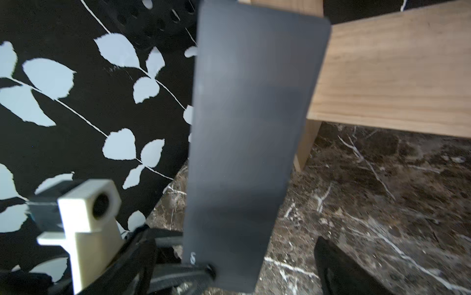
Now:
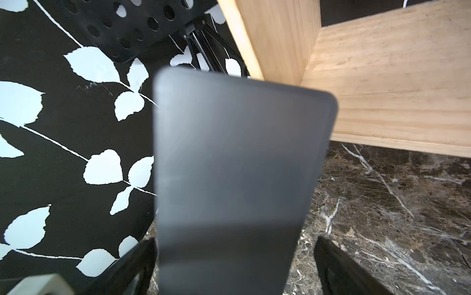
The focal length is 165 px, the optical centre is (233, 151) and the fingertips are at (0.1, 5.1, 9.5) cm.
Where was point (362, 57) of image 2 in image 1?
[355, 53]
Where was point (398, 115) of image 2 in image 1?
[378, 99]
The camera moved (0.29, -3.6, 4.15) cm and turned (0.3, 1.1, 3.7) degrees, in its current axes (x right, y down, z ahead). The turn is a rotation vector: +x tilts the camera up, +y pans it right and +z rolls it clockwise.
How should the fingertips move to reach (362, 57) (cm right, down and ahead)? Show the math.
Same point in image 1: (355, 53)
Lens distortion: small
Corrected for the turn = (355, 53) rotated by (-0.3, -1.1, -3.7) degrees = (343, 48)
Parallax in x = 343 - 362 = -19 px
Pixels from centre = 343 - 233 = 110 px
Depth = (focal length * move right - pixels from centre * move ahead) / parallax = (165 * 0.29 - 110 * 4.15) / (-19) = (47.85 - 456.5) / (-19) = -408.65 / (-19) = 21.5 cm
Right of the camera ≈ 16.9 cm
Down from the camera ≈ -11.4 cm
Offset = (right, down, depth) - fingertips = (16.9, -11.4, 21.5) - (0.1, 5.1, 9.5) = (16.8, -16.5, 12.0) cm
Would closing now pinch that exact spot? no
